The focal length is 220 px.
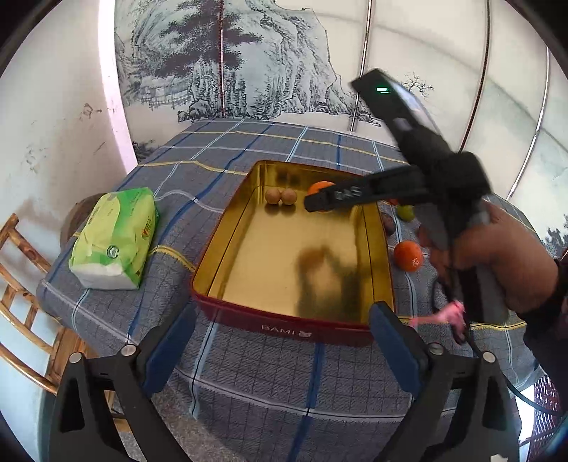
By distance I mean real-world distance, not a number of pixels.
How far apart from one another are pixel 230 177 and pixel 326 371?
0.336m

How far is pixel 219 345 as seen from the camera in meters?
0.181

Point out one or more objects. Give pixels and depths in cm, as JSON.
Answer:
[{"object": "tissue pack", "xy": [115, 238], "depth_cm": 19.3}]

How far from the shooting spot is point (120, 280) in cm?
19.0

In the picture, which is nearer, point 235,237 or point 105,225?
point 105,225

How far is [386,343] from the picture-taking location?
0.083 meters

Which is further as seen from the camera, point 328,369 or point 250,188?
point 250,188

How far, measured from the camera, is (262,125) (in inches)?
23.28

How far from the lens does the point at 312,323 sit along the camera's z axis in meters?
0.156

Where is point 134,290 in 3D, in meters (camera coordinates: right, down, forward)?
(-0.172, 0.057, 0.207)

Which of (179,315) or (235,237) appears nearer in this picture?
(179,315)

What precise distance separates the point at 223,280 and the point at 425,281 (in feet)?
0.822

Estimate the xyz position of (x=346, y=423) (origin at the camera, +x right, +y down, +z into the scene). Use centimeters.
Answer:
(5.7, 16.1, 13.6)

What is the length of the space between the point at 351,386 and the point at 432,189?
6.76 inches

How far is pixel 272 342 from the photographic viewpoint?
187mm

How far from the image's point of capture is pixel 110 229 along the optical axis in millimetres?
190

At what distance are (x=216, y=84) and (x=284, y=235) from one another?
2.301 ft

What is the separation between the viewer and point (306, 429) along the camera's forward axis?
0.136 metres
